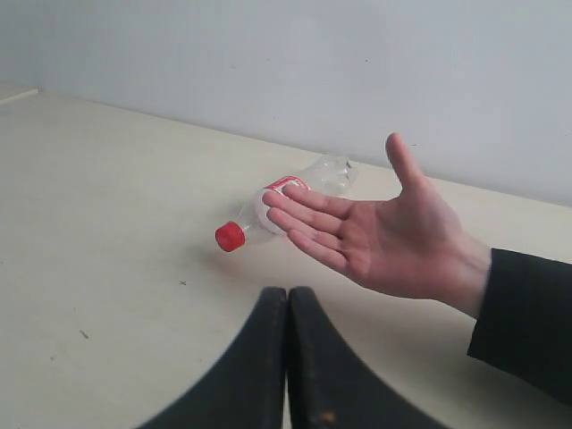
Ranking the point at <552, 38> and the point at <217, 302> by depth, the farther comes out as the point at <552, 38>.
The point at <46, 139> has a depth from the camera of 77.9 centimetres.
The direct distance between the point at <552, 38> and the point at <217, 302> works out to 52.6 centimetres.
In camera coordinates, the point at <313, 50> has a depth of 70.2 centimetres.
